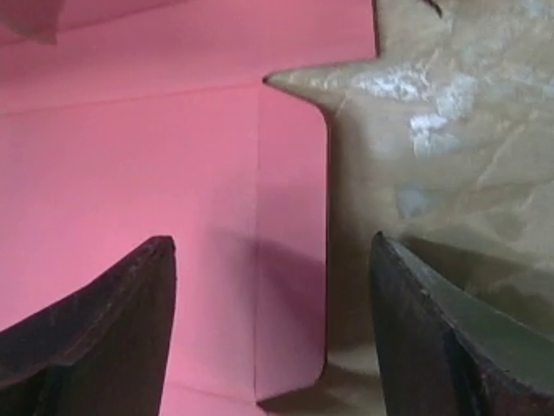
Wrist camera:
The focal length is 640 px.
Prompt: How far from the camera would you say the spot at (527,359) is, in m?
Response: approx. 0.079 m

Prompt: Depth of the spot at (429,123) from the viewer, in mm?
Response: approx. 140 mm

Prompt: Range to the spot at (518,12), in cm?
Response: approx. 12.4 cm

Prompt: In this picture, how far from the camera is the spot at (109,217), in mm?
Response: approx. 195 mm

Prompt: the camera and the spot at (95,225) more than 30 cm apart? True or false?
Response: false

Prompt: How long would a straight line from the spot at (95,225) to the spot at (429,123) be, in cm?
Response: approx. 11.1 cm

